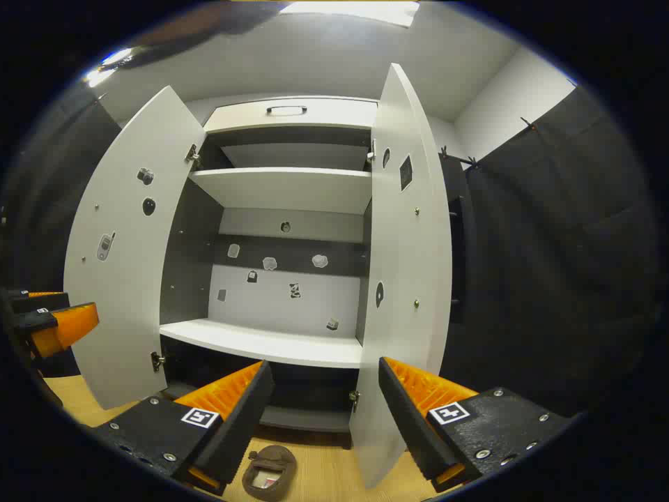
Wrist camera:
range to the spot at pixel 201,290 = 614 mm.
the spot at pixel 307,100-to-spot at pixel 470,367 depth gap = 201 mm.
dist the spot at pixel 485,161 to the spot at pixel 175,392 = 1559 mm.
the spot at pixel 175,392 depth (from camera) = 316 mm.
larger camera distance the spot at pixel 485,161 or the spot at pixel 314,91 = The spot at pixel 314,91.
